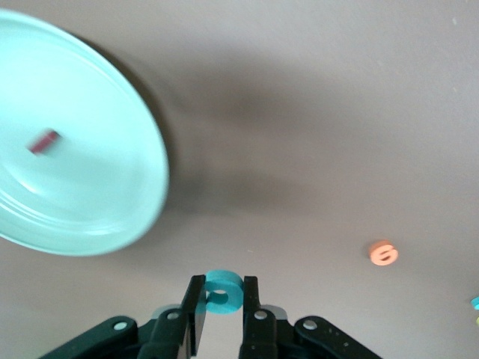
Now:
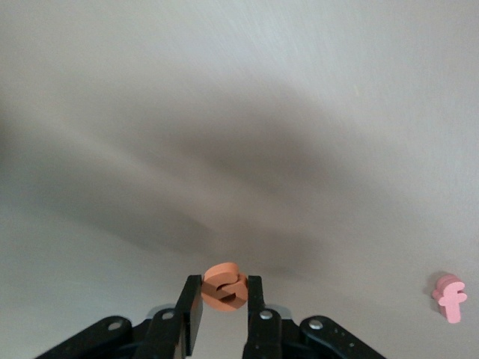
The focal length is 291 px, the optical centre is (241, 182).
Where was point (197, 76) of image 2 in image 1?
[340, 97]
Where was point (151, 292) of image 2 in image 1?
[303, 248]
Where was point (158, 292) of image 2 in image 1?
[308, 248]
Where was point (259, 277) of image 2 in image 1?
on the gripper
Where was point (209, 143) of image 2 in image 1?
[347, 140]
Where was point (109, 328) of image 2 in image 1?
on the gripper
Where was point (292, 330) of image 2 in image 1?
on the gripper
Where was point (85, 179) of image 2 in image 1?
[257, 180]
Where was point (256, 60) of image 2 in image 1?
[382, 79]
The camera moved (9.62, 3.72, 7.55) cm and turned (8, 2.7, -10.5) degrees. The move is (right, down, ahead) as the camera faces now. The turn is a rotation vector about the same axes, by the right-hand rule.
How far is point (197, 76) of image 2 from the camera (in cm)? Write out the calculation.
Same point in image 1: (340, 97)
Lens distortion: small
Without the rotation = (340, 97) rotated by (-8, -2.7, 10.5) degrees = (332, 158)
Shift in x = 332 − 197 = 135 px
Pixels from centre = 332 − 241 = 91 px
Depth = (focal length × move right − pixels from centre × move ahead) ÷ shift = (291 × 9.62 − 91 × 7.55) ÷ 135 = (2799.42 − 687.05) ÷ 135 = 2112.37 ÷ 135 = 15.6 cm
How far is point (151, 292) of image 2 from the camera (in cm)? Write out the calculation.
Same point in image 1: (303, 248)
Lens distortion: small
Without the rotation = (303, 248) rotated by (-8, -2.7, 10.5) degrees = (274, 301)
Shift in x = 274 − 151 = 123 px
Pixels from centre = 274 − 241 = 33 px
Depth = (focal length × move right − pixels from centre × move ahead) ÷ shift = (291 × 9.62 − 33 × 7.55) ÷ 123 = (2799.42 − 249.15) ÷ 123 = 2550.27 ÷ 123 = 20.7 cm
